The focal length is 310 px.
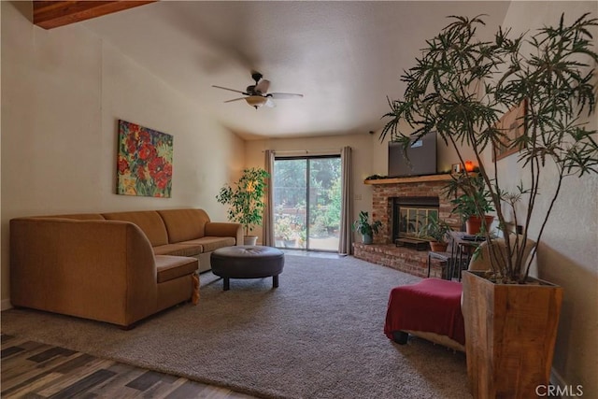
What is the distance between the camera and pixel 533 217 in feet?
7.32

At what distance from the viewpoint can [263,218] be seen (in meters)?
6.88

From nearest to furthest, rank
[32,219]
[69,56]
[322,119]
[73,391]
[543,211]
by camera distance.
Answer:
[73,391]
[543,211]
[32,219]
[69,56]
[322,119]

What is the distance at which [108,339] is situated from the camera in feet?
7.66

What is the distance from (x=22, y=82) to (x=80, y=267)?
1.94 m

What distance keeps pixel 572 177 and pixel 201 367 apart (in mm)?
2401

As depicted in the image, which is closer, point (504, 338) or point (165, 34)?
point (504, 338)

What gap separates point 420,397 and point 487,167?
3516mm

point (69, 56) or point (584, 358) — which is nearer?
point (584, 358)

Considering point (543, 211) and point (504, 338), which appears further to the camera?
point (543, 211)

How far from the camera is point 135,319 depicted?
8.30 feet

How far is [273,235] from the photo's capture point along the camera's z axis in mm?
6840

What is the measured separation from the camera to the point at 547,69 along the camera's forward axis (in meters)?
1.38

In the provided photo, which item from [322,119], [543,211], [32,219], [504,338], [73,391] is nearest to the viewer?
[504,338]

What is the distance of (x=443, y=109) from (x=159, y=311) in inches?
111

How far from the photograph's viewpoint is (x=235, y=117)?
236 inches

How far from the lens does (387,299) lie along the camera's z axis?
341cm

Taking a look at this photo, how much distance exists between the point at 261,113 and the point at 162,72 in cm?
174

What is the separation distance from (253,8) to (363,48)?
1.29 m

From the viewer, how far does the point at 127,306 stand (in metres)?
2.48

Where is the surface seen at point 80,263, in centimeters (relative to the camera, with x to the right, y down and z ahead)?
(-185, 54, 264)

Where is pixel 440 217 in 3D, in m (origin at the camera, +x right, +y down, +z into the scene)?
(2.26, 0.28, 4.96)

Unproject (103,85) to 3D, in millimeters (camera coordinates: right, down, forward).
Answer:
(-2447, -1425, 3893)
